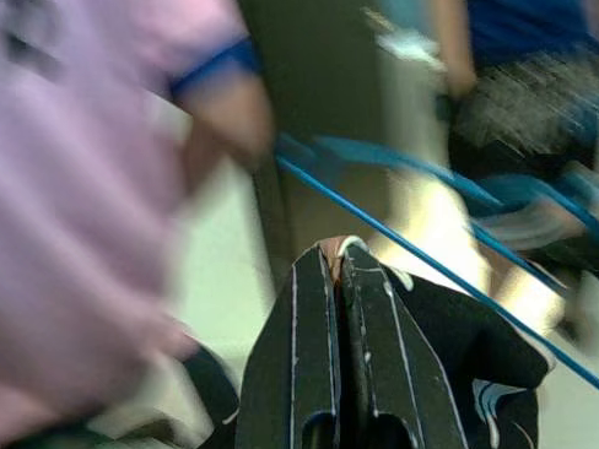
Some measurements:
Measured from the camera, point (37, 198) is 31.1cm away.
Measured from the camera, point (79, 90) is 31.3cm away.
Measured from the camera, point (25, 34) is 28.5cm away.
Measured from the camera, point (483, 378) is 12.4cm away.
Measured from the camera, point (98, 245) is 35.5cm away.
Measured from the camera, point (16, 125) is 29.2cm away.
